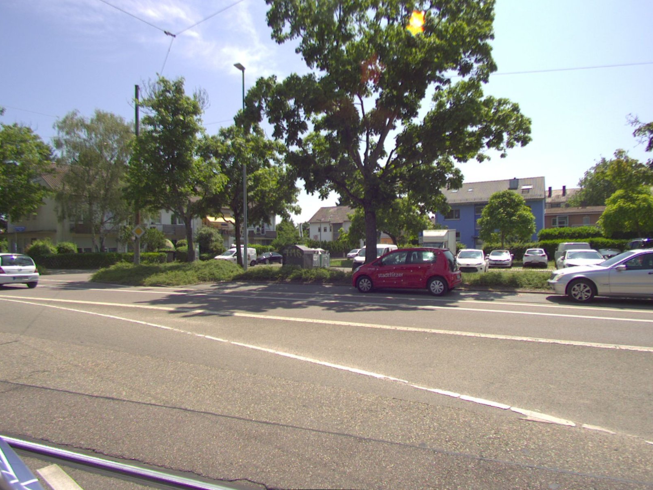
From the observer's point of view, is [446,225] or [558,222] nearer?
[446,225]

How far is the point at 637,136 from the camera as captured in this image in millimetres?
13195

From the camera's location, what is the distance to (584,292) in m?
10.9

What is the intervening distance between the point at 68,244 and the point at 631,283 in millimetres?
41644

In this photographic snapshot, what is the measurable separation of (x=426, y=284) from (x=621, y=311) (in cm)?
487

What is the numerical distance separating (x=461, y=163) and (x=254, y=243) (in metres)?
41.7

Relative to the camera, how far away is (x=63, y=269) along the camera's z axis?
1274 inches

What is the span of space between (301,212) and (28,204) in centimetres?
2252

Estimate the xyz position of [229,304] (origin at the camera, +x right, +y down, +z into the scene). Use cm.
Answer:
(-273, 162, 1137)

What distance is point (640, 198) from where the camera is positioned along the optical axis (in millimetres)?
31566

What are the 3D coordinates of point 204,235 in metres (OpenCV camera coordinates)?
(-14.00, -1.02, 46.43)

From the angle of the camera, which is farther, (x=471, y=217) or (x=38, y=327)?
(x=471, y=217)

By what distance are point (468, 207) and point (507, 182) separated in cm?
780

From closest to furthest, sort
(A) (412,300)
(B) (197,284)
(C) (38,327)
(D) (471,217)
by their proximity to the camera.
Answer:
(C) (38,327), (A) (412,300), (B) (197,284), (D) (471,217)

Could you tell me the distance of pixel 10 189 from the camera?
99.4 ft

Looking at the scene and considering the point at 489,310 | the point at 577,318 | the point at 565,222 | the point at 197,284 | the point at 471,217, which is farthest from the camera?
the point at 565,222

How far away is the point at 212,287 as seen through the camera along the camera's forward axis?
1769 centimetres

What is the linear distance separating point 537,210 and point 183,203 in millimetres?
40880

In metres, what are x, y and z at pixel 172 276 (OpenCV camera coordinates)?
(-7.13, 1.41, 18.72)

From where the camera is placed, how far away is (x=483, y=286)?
1428cm

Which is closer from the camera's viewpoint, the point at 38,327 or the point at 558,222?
the point at 38,327

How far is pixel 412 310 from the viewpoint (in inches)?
398

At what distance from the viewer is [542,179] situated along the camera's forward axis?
51823 millimetres
